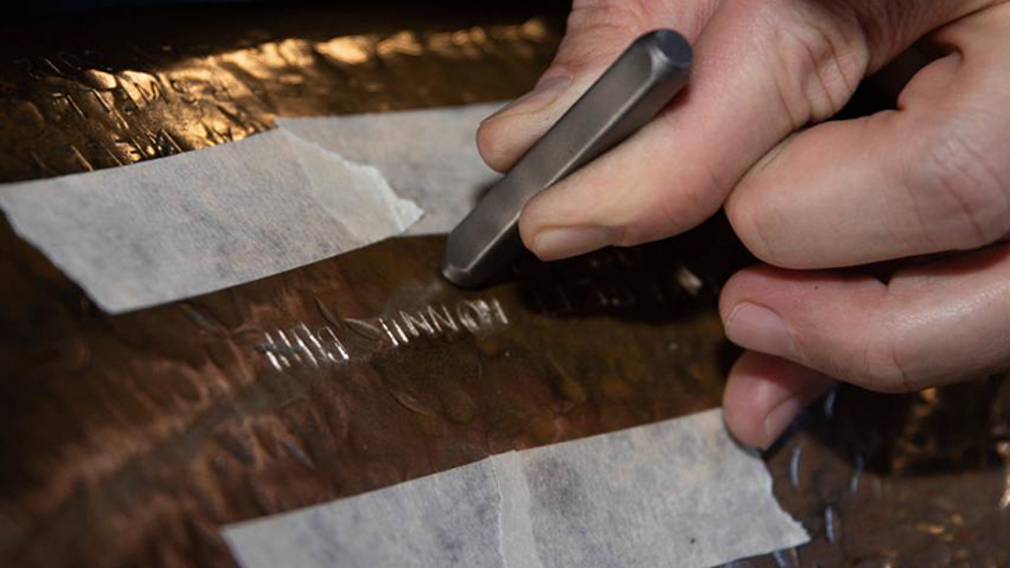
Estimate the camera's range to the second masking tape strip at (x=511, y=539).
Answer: 36.9cm
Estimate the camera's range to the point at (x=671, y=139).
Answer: 37.5cm
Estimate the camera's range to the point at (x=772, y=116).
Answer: 38.2cm
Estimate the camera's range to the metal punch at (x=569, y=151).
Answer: 37.3cm
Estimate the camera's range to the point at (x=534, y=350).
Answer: 39.9cm
